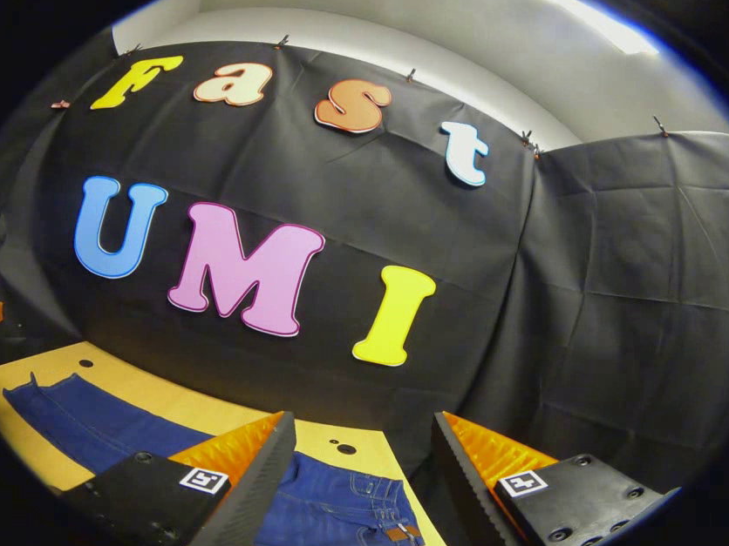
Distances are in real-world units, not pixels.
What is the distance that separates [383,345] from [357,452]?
1.131 feet

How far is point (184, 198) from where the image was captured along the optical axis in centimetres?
63.4

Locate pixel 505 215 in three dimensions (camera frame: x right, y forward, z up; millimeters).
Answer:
(506, 895, 242)

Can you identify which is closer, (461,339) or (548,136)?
(461,339)

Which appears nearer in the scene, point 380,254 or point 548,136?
point 380,254

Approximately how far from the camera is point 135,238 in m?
0.581

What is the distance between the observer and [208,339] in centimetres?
65.3

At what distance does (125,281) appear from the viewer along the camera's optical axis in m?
0.574

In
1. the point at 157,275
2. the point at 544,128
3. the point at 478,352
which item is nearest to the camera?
the point at 157,275

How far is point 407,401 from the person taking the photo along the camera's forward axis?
77.0 centimetres

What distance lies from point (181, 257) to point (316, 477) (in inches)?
27.10

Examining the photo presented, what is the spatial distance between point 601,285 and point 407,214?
617 millimetres

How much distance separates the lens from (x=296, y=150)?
721 millimetres

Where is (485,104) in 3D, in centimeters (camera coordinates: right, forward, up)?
(66.6, 117.4, 107.5)

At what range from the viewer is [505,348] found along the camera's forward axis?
77.2cm

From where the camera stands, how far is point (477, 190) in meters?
0.881

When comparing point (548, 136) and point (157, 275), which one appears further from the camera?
point (548, 136)

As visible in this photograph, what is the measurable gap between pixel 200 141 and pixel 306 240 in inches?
19.51

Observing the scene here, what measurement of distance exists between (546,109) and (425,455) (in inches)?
99.24

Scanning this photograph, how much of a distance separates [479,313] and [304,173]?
0.719 metres

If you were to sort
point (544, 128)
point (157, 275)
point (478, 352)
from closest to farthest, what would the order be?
1. point (157, 275)
2. point (478, 352)
3. point (544, 128)

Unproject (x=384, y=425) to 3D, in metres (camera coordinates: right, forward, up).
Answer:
(0.063, 0.754, -0.543)

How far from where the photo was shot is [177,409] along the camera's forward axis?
512mm
